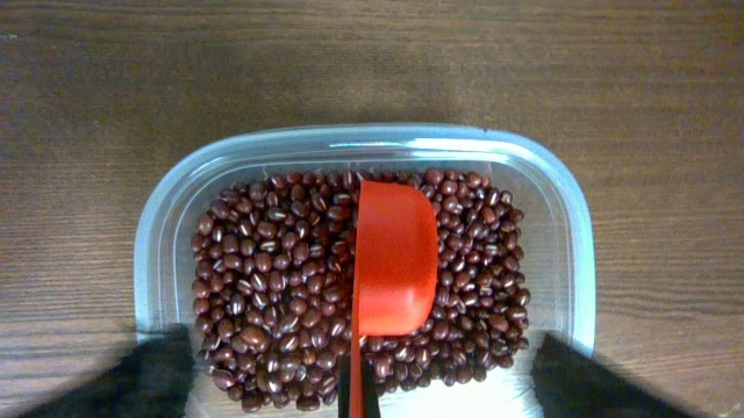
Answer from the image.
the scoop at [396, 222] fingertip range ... 5.6 centimetres
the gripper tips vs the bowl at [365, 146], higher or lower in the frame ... lower
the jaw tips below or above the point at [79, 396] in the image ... above
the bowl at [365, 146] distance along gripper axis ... 5.8 centimetres
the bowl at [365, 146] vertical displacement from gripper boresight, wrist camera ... up 3.6 centimetres
